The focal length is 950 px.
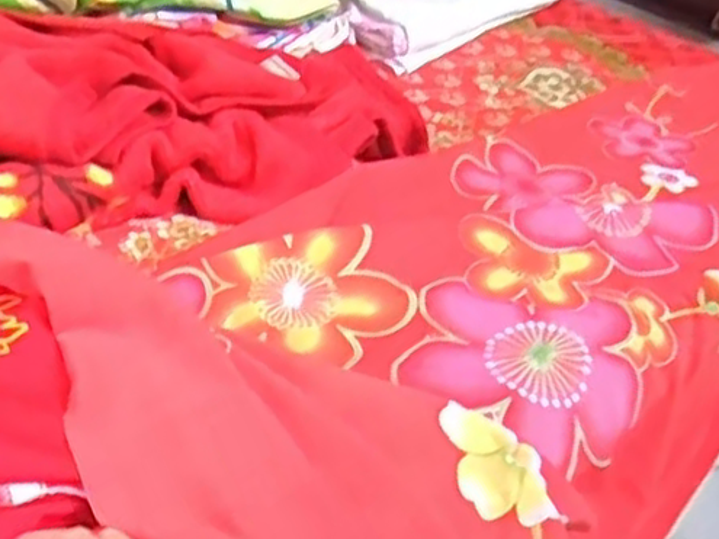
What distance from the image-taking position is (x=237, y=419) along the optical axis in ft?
2.03

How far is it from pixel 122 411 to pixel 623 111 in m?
0.72

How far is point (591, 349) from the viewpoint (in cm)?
76.2

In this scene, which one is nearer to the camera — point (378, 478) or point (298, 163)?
point (378, 478)

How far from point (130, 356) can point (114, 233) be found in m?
0.18

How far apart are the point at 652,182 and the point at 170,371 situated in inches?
22.73

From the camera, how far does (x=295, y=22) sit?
111.6 cm

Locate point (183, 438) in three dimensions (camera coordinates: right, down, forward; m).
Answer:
(-0.112, 0.107, 0.604)

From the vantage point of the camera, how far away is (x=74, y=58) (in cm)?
84.8

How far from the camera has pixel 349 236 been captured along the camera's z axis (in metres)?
0.81

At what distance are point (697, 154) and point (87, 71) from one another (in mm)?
651

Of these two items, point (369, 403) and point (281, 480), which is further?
point (369, 403)

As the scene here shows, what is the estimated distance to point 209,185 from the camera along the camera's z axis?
32.76 inches

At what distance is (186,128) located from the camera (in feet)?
2.75

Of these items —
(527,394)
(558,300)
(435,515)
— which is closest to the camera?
(435,515)

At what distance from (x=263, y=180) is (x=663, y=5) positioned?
69.30 inches

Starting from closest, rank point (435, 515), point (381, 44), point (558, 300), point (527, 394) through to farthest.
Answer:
point (435, 515) < point (527, 394) < point (558, 300) < point (381, 44)

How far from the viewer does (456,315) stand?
30.47 inches

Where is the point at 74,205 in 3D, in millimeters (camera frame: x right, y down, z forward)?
(-234, -52, 770)

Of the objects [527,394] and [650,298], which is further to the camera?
[650,298]

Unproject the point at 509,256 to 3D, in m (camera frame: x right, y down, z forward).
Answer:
(0.133, -0.012, 0.854)

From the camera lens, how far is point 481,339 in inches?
29.54

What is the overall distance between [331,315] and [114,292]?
17.3 centimetres
